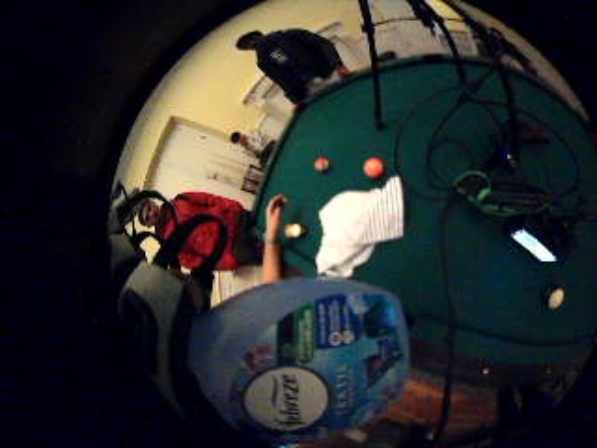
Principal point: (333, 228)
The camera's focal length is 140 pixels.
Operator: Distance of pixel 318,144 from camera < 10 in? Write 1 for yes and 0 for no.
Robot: 0
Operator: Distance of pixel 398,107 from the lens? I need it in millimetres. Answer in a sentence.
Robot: The distance from the camera to pixel 398,107 is 364 mm.
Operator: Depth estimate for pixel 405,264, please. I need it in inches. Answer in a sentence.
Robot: Relative to the camera, pixel 405,264 sits at a depth of 12.6 in.
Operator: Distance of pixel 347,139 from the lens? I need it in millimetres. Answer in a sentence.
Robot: Looking through the camera, pixel 347,139 is about 498 mm away.
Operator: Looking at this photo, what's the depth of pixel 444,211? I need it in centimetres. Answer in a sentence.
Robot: From the lens, pixel 444,211 is about 27.5 cm away.
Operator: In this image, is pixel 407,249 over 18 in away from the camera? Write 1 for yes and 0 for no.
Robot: 0
